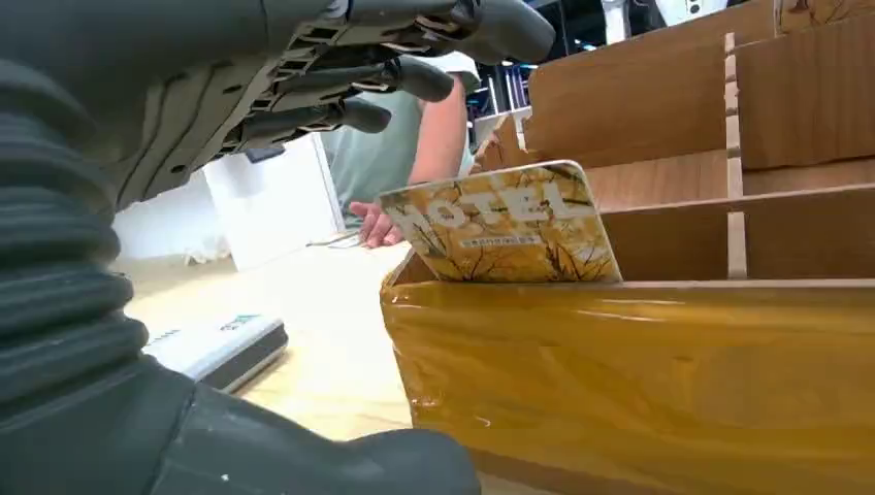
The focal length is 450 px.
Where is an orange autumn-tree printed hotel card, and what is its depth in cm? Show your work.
Location: (503, 226)
Edge pixels: (395, 223), (601, 221)
Apparent span = √((601 - 395)² + (223 - 221)²) = 206 px
True span ≈ 5.3 cm
Depth = focal length · true span / apparent span = 450 · 5.3 / 206 = 11.6 cm
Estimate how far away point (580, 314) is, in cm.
10.7
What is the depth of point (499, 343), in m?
0.122
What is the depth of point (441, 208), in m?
0.112
